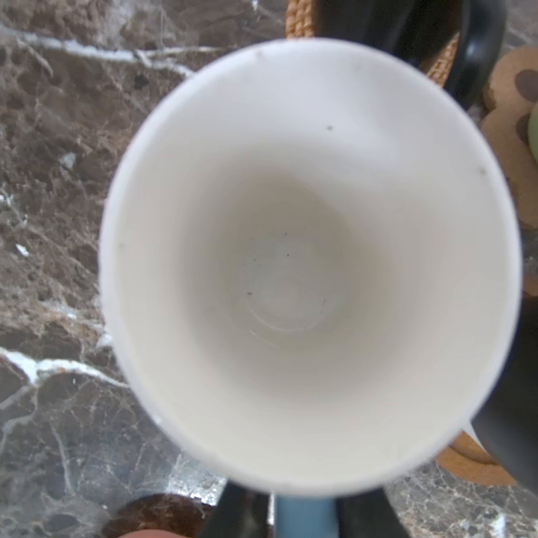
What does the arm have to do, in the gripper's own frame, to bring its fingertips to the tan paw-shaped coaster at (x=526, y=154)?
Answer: right by 5.4in, up by 2.5in, forward by 5.0in
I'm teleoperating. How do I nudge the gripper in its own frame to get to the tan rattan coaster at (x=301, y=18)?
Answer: right by 0.1in, up by 5.2in, forward by 6.1in
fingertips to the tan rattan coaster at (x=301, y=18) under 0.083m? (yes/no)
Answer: no
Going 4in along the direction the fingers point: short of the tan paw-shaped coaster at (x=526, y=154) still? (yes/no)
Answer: yes
